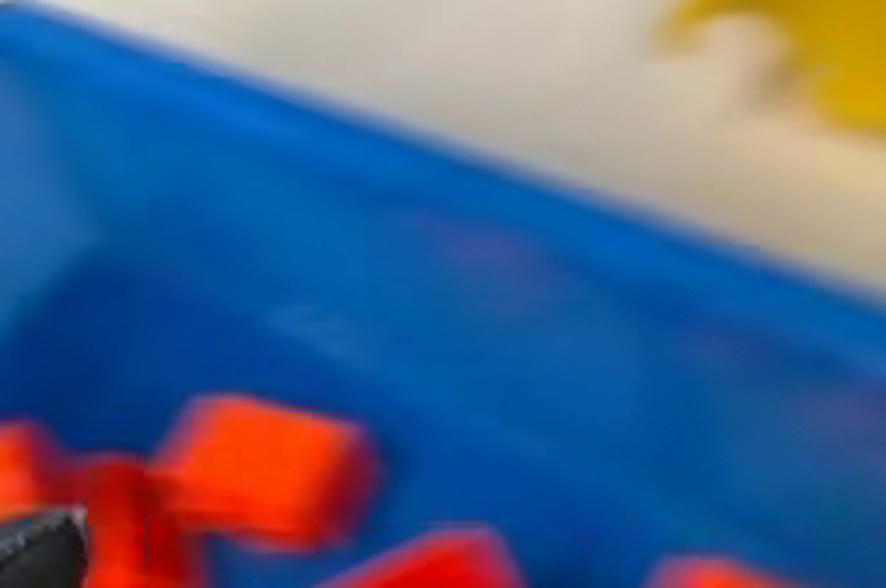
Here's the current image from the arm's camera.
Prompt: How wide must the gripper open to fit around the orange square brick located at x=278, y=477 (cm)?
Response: 2.5 cm

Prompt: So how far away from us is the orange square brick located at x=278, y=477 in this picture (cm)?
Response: 24.3 cm

